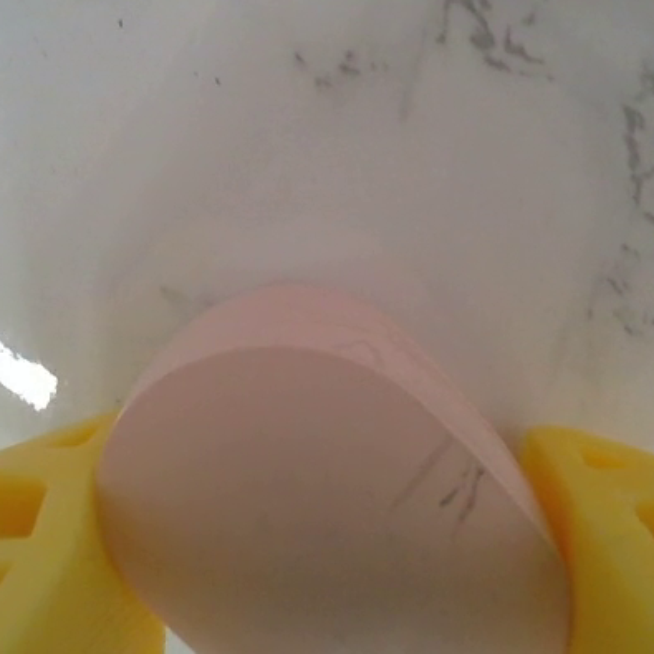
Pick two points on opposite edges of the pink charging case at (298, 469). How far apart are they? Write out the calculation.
Real size ~ 4.6 cm
Opposite edges: (100, 469), (519, 469)
Apparent size = 519 - 100 = 419 px
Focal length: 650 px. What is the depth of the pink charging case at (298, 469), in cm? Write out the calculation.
Distance = focal length * real size / apparent size = 650 * 4.6 / 419 = 7.1 cm
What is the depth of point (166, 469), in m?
0.07
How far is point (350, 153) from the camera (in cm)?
8.0
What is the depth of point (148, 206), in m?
0.08
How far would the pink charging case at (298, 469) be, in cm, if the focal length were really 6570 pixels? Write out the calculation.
Distance = focal length * real size / apparent size = 6570 * 4.6 / 419 = 72.1 cm
